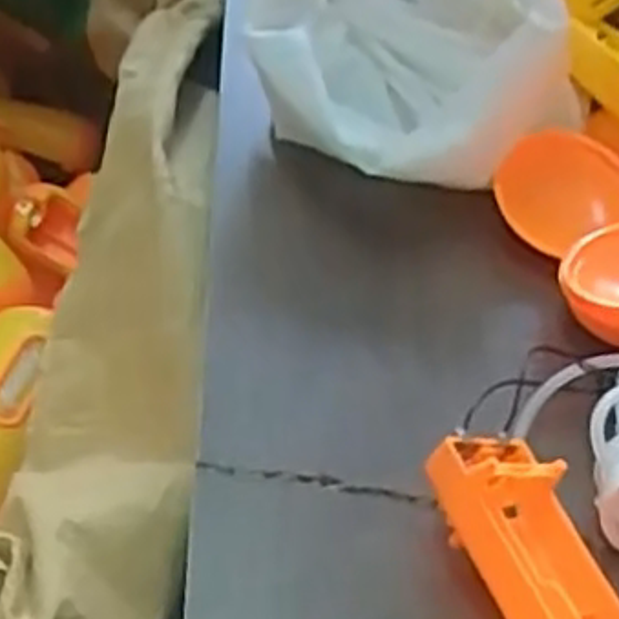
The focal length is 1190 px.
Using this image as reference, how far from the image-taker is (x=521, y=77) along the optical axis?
0.434 metres

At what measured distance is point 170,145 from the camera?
49.5cm

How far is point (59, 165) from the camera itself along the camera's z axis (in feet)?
2.388

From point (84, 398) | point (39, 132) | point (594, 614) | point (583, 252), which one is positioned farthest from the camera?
point (39, 132)

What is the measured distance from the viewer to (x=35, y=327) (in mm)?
552

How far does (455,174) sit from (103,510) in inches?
6.72

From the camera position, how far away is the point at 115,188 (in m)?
0.501

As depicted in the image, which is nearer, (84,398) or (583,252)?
(583,252)

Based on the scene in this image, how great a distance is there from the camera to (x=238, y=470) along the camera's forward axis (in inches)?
13.89

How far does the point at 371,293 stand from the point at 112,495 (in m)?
0.111

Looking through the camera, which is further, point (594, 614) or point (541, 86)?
point (541, 86)

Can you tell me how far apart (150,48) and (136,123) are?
0.228ft

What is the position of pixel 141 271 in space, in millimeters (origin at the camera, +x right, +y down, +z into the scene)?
(-66, -15, 473)

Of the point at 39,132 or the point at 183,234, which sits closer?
the point at 183,234

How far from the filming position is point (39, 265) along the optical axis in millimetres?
671

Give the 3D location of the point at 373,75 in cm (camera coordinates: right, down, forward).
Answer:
(2.4, -8.8, 46.5)

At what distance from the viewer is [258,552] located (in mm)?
355

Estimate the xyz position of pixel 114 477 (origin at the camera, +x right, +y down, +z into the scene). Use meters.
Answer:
(-0.068, 0.058, 0.408)

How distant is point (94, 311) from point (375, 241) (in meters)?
0.124

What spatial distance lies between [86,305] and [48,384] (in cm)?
3.9

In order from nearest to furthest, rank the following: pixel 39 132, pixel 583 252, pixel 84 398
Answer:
pixel 583 252 < pixel 84 398 < pixel 39 132

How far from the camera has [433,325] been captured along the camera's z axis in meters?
0.403

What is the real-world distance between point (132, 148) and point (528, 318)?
0.192 m
